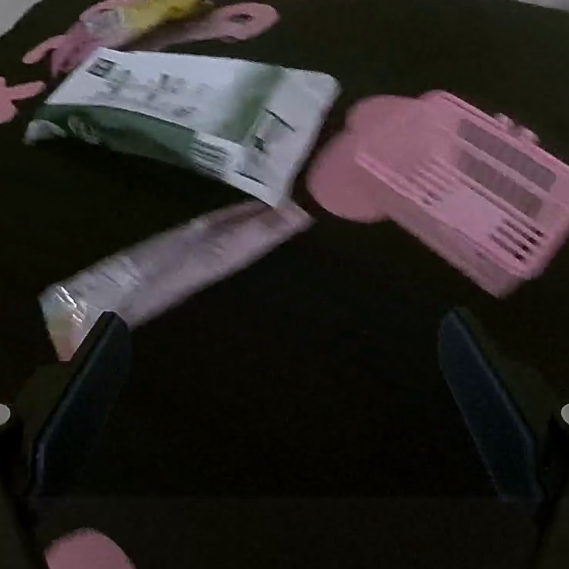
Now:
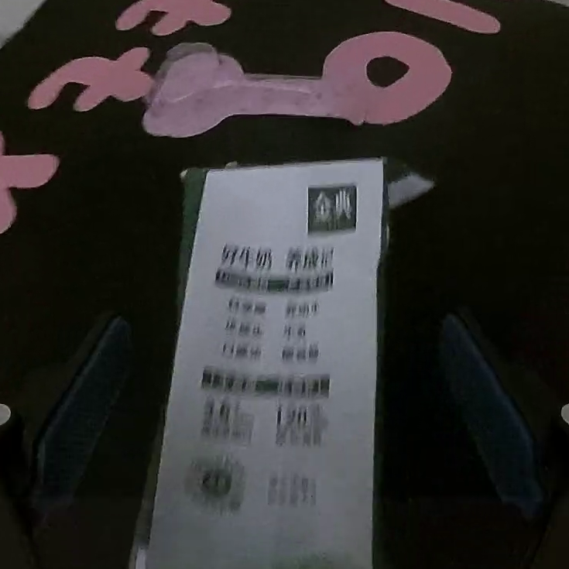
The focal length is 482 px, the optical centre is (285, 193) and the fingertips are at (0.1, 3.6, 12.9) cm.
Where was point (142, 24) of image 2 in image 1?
[97, 16]
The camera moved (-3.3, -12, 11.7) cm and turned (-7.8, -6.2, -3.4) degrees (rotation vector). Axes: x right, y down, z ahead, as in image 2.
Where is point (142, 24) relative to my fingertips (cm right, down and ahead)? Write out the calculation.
Match in image 1: (97, 16)
Lens distortion: too large to triangulate
Depth by eye ≈ 25.7 cm
Right of the camera ≈ -8.2 cm
Down from the camera ≈ -9.8 cm
From the fingertips = (right, down, depth) - fingertips = (-8.2, -9.8, 25.7) - (0.1, 3.6, 12.9) = (-8.3, -13.4, 12.8) cm
Would closing now pinch that exact spot? no
